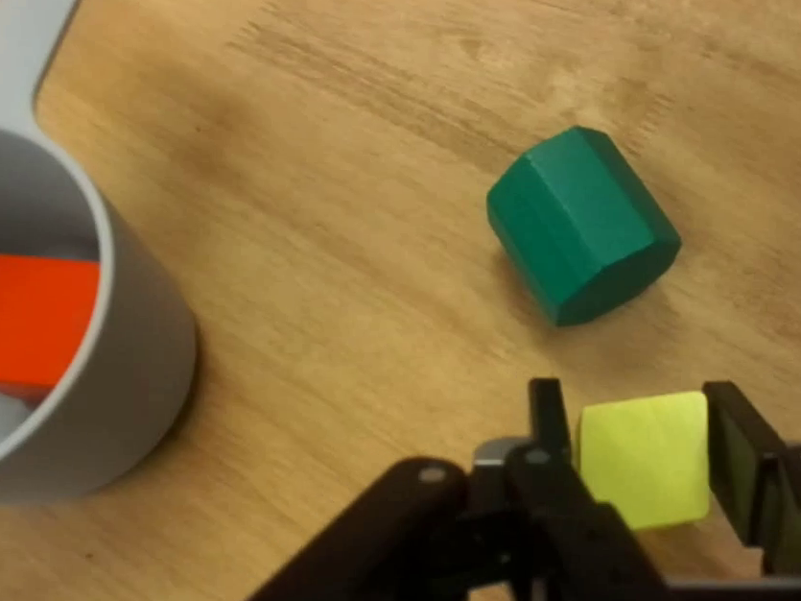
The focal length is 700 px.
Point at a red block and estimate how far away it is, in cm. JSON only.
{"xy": [26, 316], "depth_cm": 17.1}
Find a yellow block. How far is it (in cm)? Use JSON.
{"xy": [645, 461], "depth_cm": 15.4}
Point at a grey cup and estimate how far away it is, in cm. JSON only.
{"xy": [153, 377], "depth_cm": 16.8}
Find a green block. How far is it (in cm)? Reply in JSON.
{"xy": [578, 225], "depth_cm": 16.8}
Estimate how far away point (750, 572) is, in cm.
17.9
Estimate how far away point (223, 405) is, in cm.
19.5
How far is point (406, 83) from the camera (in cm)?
22.5
